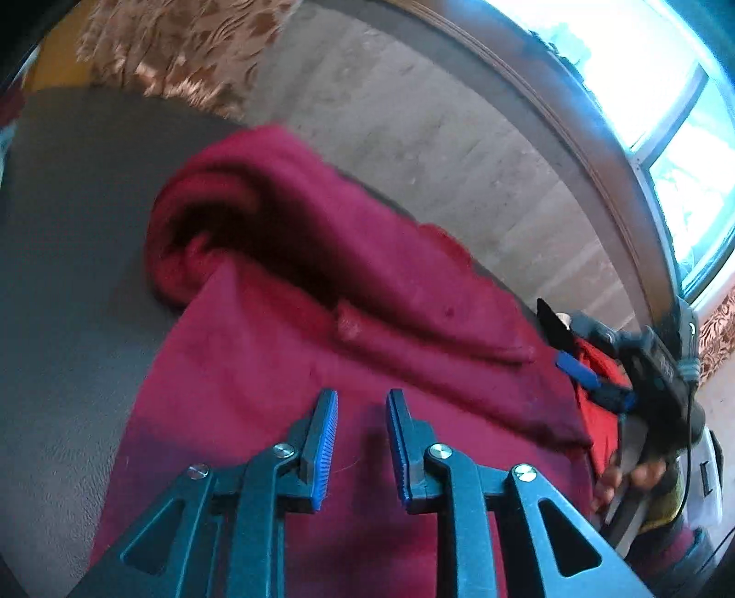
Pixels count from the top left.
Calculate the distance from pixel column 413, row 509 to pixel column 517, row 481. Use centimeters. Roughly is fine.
The distance is about 3 centimeters.

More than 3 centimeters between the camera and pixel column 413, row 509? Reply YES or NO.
YES

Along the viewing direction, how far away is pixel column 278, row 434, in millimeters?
That's 110 millimeters.

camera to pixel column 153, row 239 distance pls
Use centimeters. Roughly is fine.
Pixel column 153, row 239 sits about 12 centimeters away.

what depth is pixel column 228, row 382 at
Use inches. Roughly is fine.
About 4 inches.

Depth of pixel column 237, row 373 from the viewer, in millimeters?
Roughly 118 millimeters from the viewpoint.

